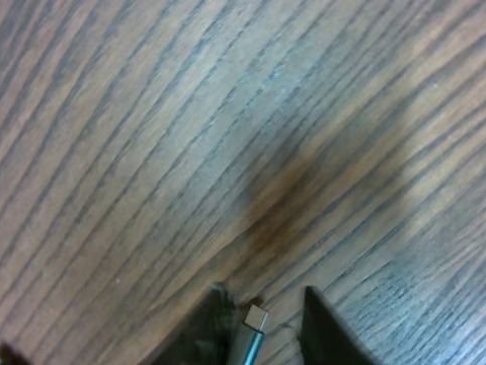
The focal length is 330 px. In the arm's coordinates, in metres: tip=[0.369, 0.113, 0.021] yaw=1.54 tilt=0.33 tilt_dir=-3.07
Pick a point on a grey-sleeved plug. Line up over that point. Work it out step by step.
Grey-sleeved plug: pixel (248, 339)
Going straight down, the gripper lands at: (273, 266)
Offset right in the image ≈ -0.009 m
Offset up in the image ≈ -0.028 m
Image right, in the arm's axes = (cos(yaw), sin(yaw)) = (cos(1.54), sin(1.54)) = (0.031, 1.000)
Image up, in the arm's axes = (-sin(yaw), cos(yaw)) = (-1.000, 0.031)
Move = offset right × image right + offset up × image up = -0.009 × (0.031, 1.000) + (-0.028) × (-1.000, 0.031) = (0.028, -0.010) m
Target = tip + move = (0.369, 0.113) + (0.028, -0.010) = (0.397, 0.103) m
Distance to move = √(0.028² + (-0.010)²) = 0.030 m
Lined up to begin with (within 0.02 m)? 0.030 ≥ 0.02, so no
